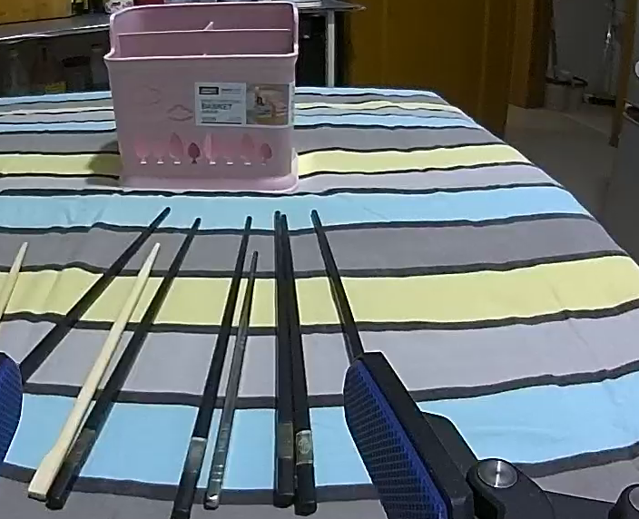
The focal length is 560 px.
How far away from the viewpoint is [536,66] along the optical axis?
10.708 ft

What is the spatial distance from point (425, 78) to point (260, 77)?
1.701m

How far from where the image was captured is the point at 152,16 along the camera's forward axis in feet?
1.442

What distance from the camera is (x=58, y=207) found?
38.8cm

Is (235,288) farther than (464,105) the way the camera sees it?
No

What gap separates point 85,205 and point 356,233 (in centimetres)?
20.1

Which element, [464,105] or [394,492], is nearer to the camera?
[394,492]

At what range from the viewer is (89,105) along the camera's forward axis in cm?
64.9

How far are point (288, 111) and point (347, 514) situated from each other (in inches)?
11.73

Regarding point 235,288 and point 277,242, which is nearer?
point 235,288

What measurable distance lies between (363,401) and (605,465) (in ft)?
0.563

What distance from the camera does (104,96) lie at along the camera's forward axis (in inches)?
27.84

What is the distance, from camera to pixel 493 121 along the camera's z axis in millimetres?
2255

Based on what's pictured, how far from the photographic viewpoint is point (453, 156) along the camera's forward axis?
0.504 meters

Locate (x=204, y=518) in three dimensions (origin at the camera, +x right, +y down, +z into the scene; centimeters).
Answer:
(-3.8, 9.7, 19.0)

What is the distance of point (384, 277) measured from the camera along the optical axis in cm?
33.6

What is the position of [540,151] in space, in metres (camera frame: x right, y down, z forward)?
(1.163, -0.522, 2.693)

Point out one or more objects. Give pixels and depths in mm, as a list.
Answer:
- pink basket (203, 102): 397 mm
- desk (501, 247): 363 mm
